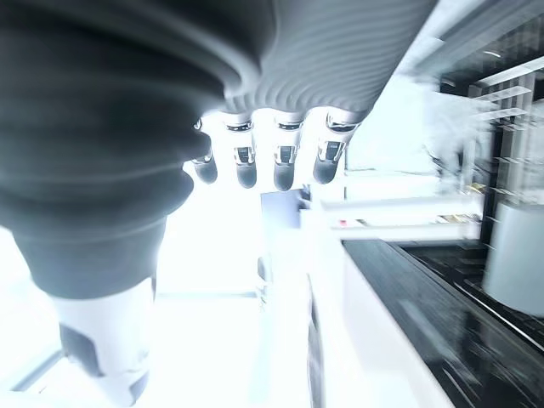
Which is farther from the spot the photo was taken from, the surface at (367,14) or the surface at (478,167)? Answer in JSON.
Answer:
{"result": "surface at (478,167)"}
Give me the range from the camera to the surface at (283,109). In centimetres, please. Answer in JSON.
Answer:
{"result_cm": 10.2}
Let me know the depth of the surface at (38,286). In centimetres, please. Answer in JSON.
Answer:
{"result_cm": 7.1}
